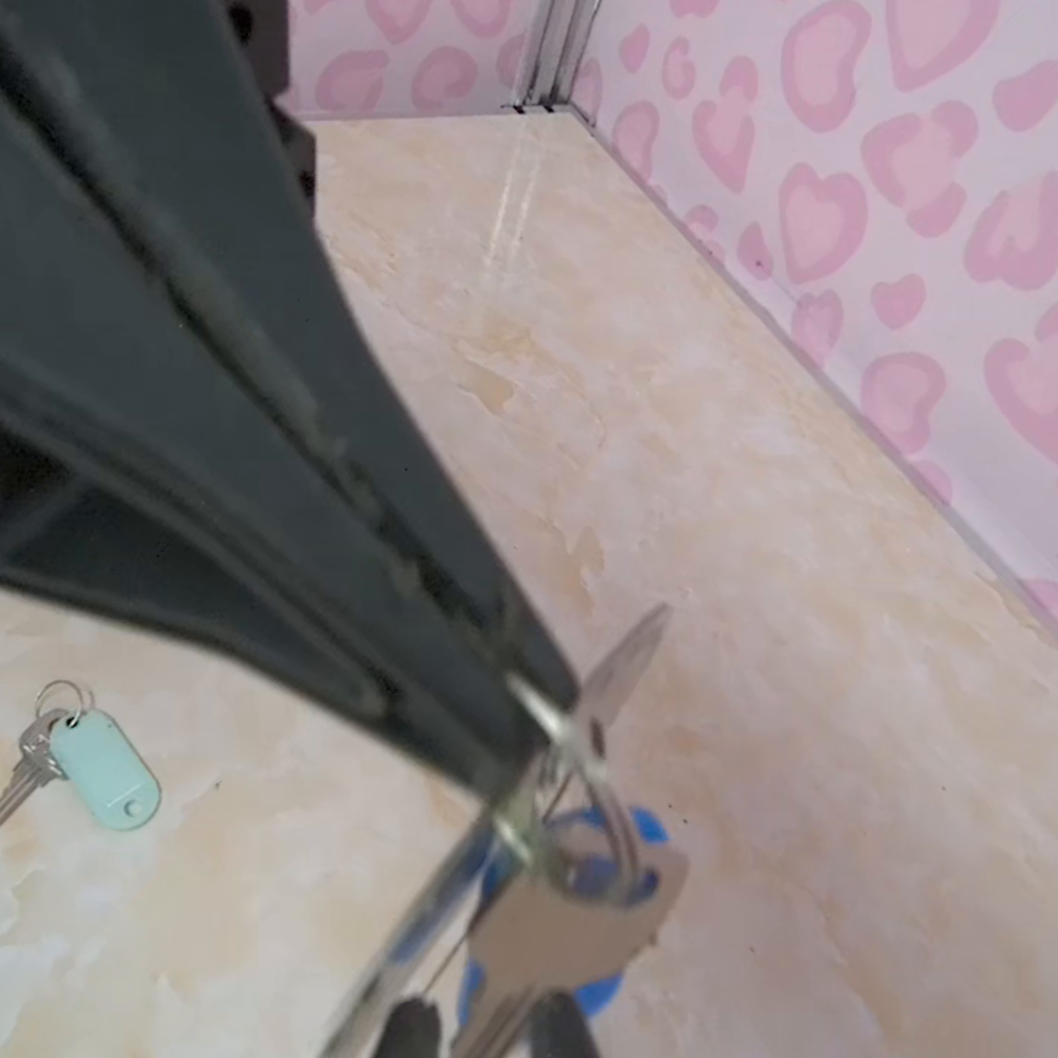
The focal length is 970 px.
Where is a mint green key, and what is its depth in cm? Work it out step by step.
Pixel: (91, 750)
Endpoints: (68, 718), (142, 823)
Size in the image = √((142 - 68)² + (823 - 718)²) = 128 px
True size ≈ 4.7 cm
Depth = focal length · true size / size in the image = 970 · 4.7 / 128 = 35.6 cm
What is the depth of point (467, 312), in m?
0.577
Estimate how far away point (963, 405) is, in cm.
57.5
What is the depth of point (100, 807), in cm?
33.9
